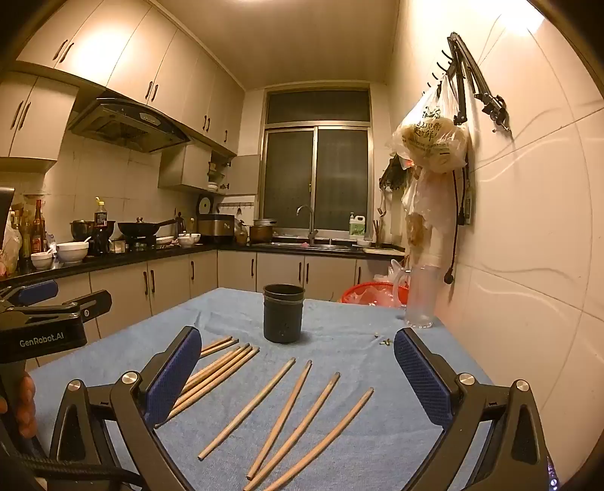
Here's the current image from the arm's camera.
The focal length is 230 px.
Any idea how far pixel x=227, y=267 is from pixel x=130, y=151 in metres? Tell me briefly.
Just about 1.28m.
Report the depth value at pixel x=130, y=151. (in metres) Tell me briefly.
Close to 1.29m.
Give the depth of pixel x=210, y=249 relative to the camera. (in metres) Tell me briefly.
That's 1.72m.
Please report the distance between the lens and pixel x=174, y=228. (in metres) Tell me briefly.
Looks like 1.91m.
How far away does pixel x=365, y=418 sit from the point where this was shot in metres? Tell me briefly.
0.23m, roughly.
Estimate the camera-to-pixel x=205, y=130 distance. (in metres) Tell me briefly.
Depth: 1.64m.
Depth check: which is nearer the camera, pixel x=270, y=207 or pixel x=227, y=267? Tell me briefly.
It's pixel x=227, y=267.
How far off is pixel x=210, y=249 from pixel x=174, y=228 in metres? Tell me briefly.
Approximately 0.54m.
